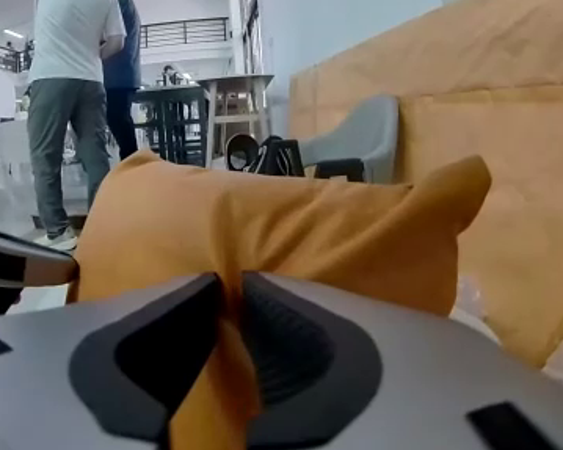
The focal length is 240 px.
Report the depth value at the spot at (311, 149). Answer in m. Leave out the unit.

0.96

Distance of the spot at (294, 71) from the lens in m? Leave out the unit.

1.52

Compute the norm of the vector from the spot at (311, 149) to the spot at (234, 137). Answer in m. Leave out the unit.

0.72

